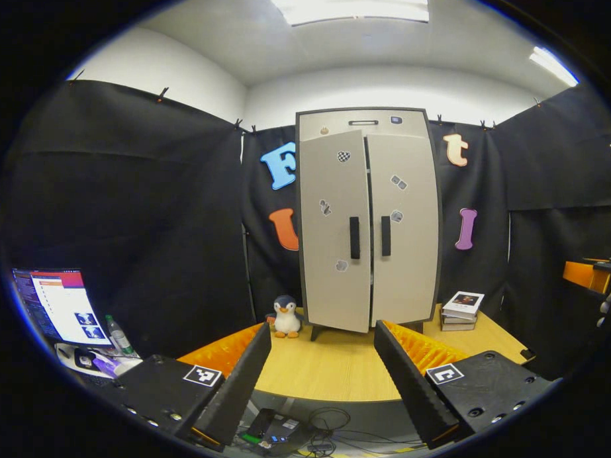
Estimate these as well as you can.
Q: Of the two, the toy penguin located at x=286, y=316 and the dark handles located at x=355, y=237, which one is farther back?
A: the toy penguin
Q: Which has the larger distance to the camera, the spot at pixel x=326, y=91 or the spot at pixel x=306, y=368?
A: the spot at pixel x=326, y=91
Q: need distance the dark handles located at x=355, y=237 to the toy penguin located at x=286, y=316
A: 580 mm
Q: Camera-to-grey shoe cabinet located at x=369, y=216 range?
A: 644 mm
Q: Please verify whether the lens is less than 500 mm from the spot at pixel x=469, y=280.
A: no
